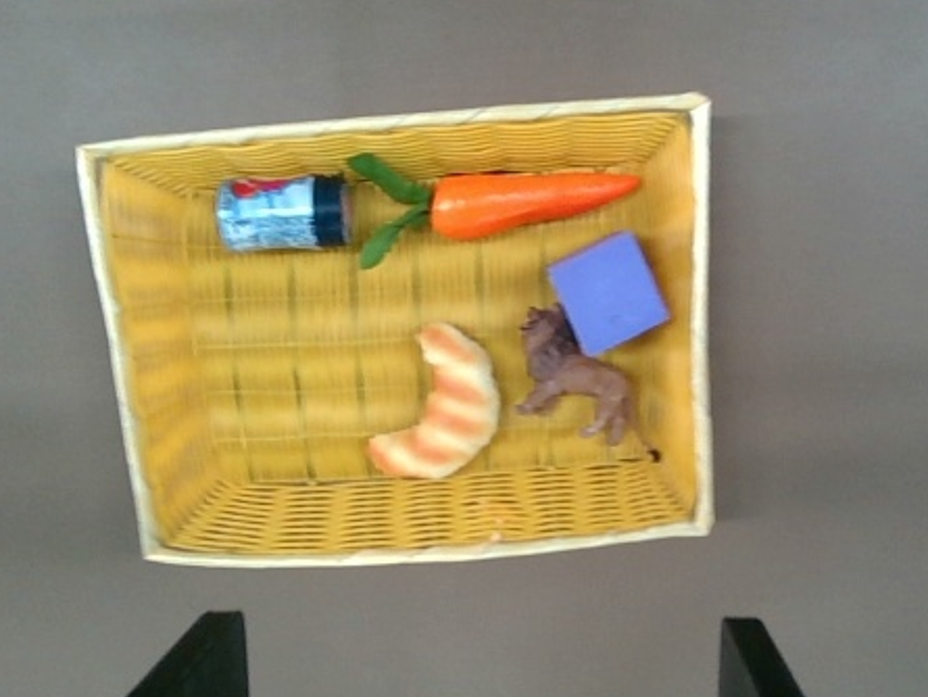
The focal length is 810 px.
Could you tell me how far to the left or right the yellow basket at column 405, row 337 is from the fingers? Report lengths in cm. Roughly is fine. 9 left
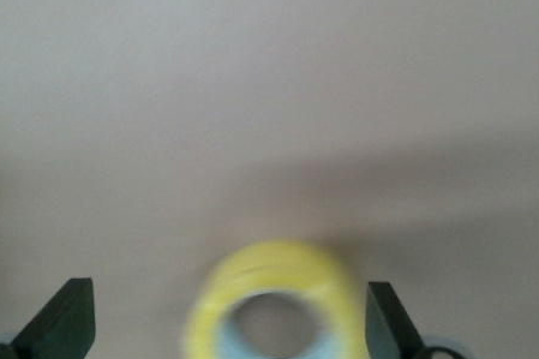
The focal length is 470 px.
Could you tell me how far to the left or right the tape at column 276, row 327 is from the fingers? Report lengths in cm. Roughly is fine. 2 right
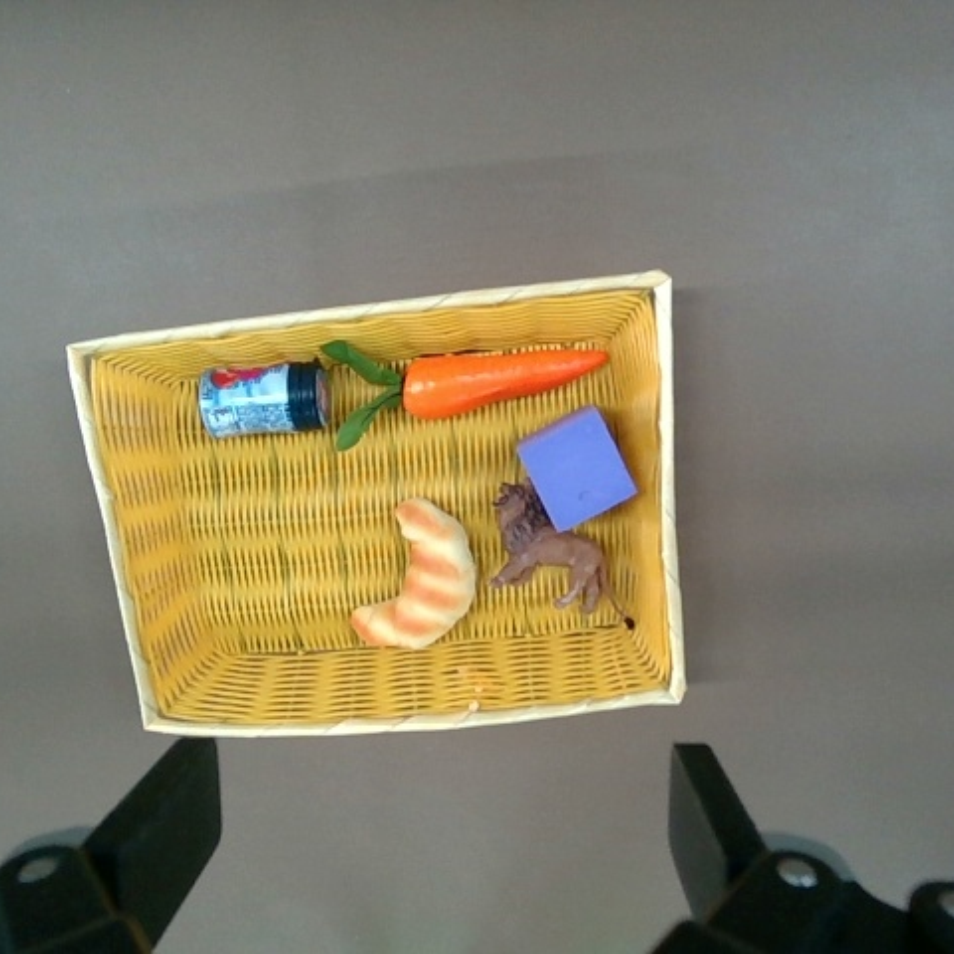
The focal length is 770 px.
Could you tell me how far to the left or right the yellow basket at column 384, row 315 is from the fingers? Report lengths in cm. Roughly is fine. 6 left
